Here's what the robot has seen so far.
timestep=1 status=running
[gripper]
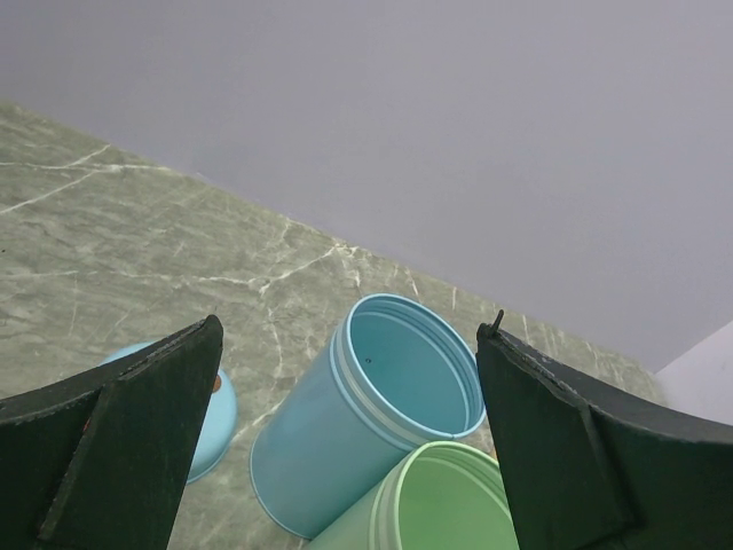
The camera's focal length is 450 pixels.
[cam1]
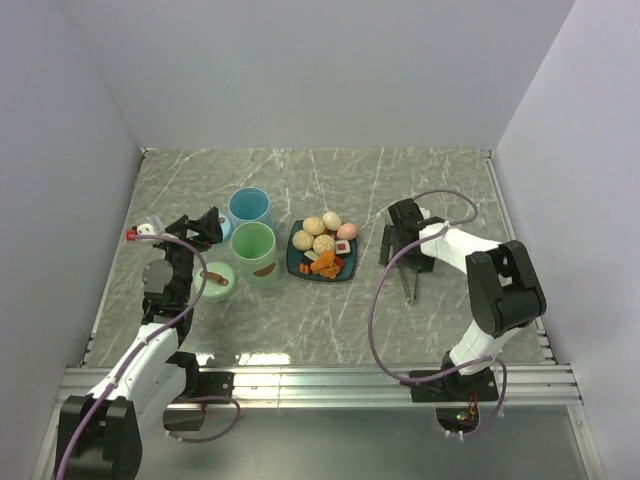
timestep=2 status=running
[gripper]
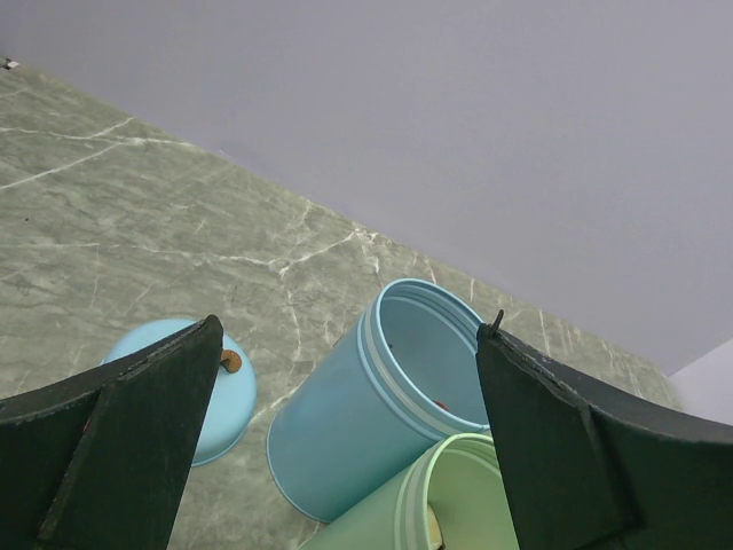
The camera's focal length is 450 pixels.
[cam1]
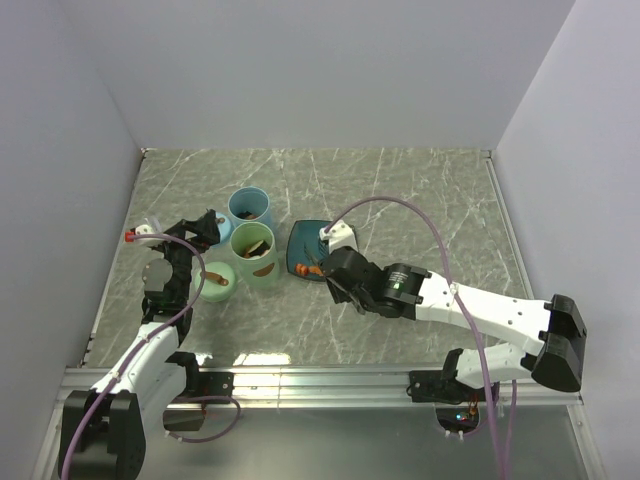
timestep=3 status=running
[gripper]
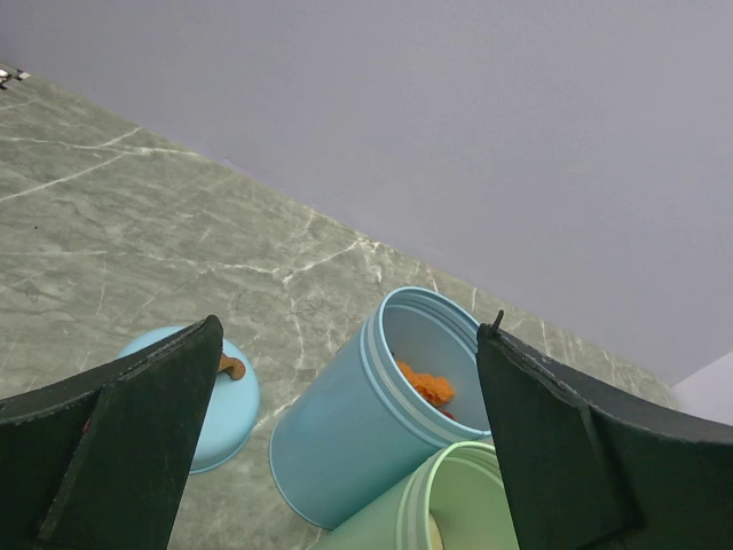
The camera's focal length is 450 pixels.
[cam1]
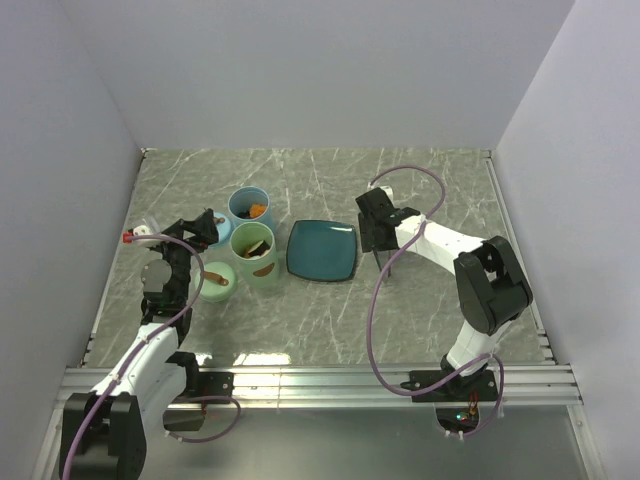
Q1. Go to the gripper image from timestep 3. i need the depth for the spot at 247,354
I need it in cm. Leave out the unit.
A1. 38.8

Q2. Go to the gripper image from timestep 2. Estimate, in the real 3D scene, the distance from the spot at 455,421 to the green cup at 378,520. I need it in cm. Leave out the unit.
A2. 6.1

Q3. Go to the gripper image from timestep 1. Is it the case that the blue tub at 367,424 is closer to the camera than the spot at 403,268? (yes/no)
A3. Yes

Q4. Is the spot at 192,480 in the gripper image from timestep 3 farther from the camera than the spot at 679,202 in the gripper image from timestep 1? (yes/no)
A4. No

